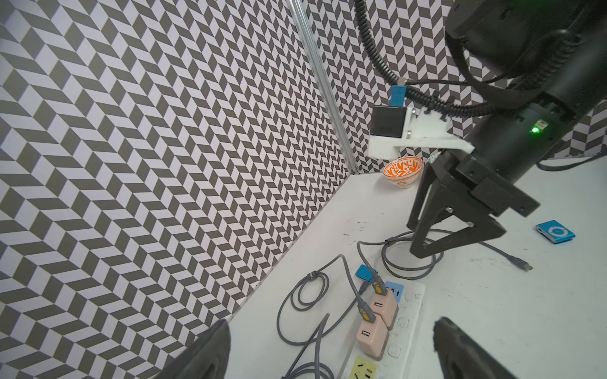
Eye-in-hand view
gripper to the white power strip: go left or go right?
Right.
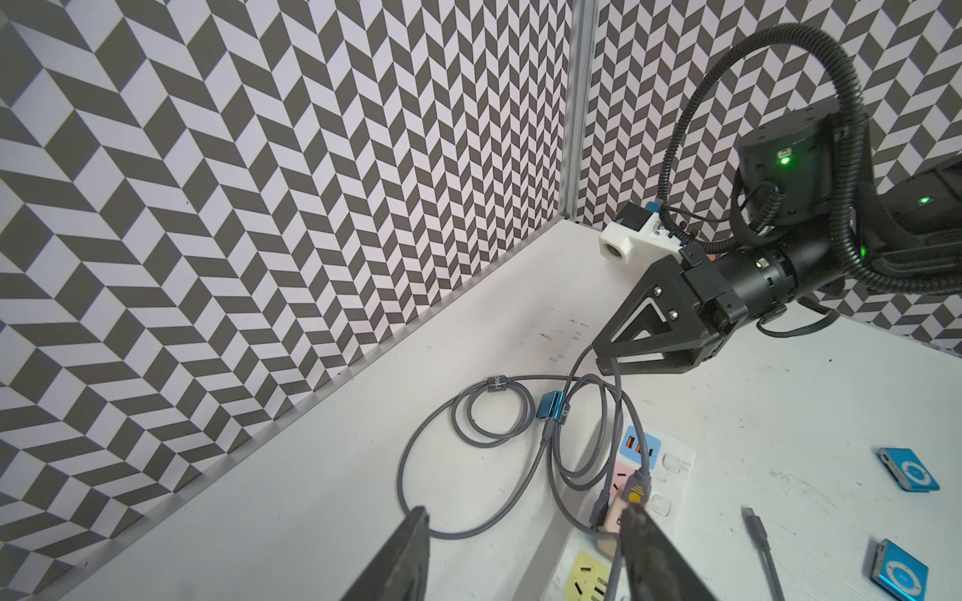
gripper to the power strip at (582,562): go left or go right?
Right.
